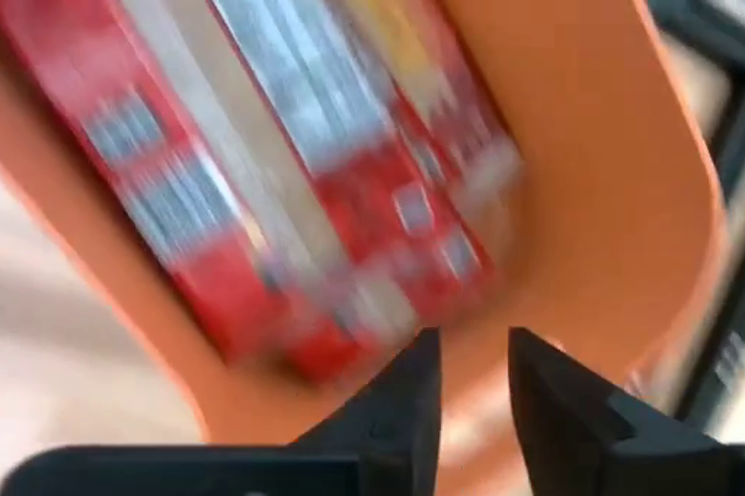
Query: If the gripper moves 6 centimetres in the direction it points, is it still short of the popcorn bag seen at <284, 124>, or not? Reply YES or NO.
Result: YES
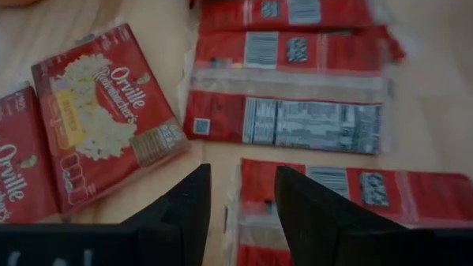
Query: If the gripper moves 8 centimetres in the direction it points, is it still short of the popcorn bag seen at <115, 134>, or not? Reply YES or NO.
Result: YES
